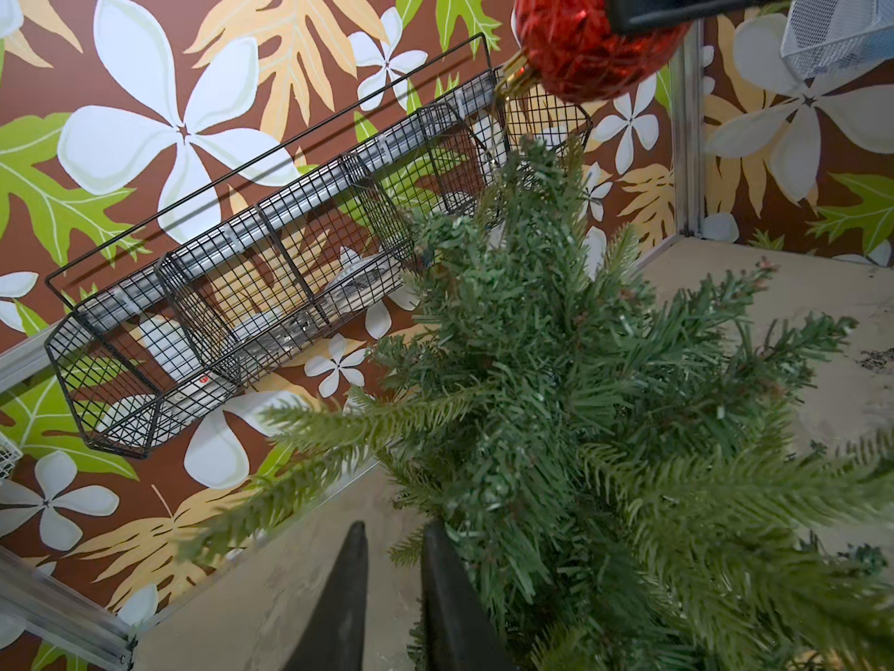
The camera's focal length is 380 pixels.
<question>Measured horizontally, which side edge of the photo is a shorter distance from the red bauble: right or left?
(1) right
(2) left</question>
<answer>1</answer>
<question>Suppose someone nudged the red bauble closer to the gripper. In the camera's view, would it shift left or right?
(1) left
(2) right</question>
<answer>1</answer>
<question>Seen from the camera, to align the gripper with the tree, should I move the gripper right or left?
(1) left
(2) right</question>
<answer>2</answer>
<question>A robot ignoring depth compares the image sizes of the red bauble and the tree. Would it underestimate or overestimate the true size of the red bauble relative to the tree?
(1) overestimate
(2) underestimate</question>
<answer>1</answer>
